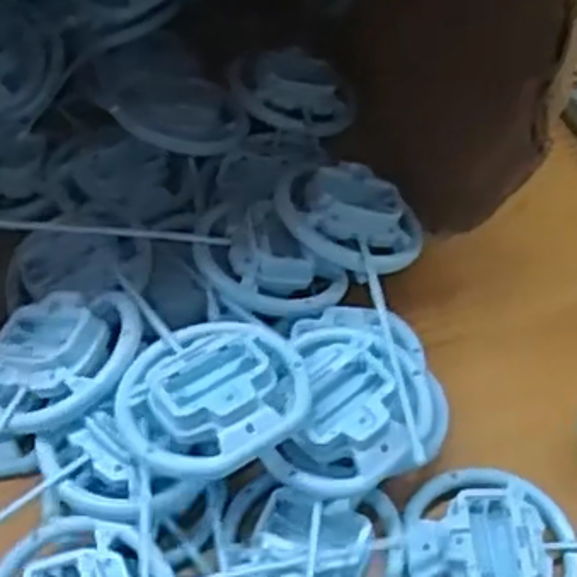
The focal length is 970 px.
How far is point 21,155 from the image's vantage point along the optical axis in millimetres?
703

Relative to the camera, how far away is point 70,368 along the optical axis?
54.4 centimetres

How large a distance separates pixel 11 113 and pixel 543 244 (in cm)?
39.9

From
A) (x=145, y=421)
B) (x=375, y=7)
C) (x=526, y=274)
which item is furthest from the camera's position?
(x=375, y=7)

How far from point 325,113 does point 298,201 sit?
0.13m

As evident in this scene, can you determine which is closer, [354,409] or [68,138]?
[354,409]

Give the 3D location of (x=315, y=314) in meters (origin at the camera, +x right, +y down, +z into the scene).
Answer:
(0.017, 0.016, 0.600)

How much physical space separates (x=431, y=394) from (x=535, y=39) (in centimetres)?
22.5

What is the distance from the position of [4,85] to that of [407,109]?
301 millimetres

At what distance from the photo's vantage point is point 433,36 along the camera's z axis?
713 millimetres

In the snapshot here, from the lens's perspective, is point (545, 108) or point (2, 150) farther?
point (2, 150)

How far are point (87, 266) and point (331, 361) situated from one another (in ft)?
0.60

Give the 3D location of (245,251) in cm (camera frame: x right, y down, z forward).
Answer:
(-2.6, -2.3, 60.2)

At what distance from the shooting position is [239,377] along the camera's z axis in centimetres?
51.1

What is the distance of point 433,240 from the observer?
682 millimetres

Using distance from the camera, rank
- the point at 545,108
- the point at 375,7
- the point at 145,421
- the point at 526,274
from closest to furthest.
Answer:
the point at 145,421 → the point at 545,108 → the point at 526,274 → the point at 375,7

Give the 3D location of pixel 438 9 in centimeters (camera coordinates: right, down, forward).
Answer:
(11.0, -20.5, 70.6)

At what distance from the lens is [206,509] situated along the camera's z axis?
0.56 metres

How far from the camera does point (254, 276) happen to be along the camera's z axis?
60.0 centimetres

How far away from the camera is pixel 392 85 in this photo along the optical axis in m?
0.77

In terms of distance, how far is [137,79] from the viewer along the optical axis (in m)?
0.72

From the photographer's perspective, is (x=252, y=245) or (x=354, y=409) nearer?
(x=354, y=409)

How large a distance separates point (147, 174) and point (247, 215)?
11.0 centimetres
